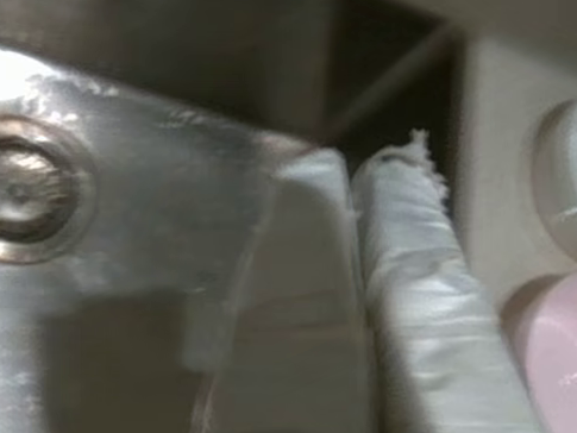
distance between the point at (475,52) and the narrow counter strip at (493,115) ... 1.8in
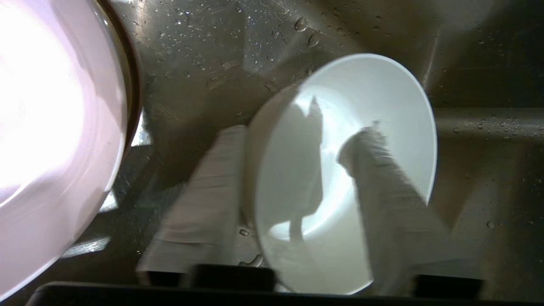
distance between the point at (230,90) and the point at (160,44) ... 1.7in
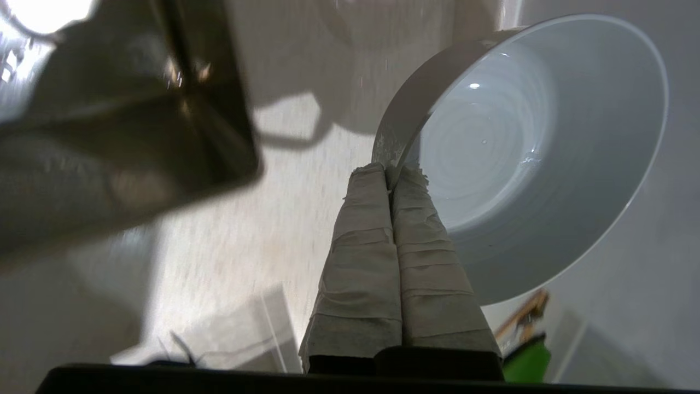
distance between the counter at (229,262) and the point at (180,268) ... 1.4in
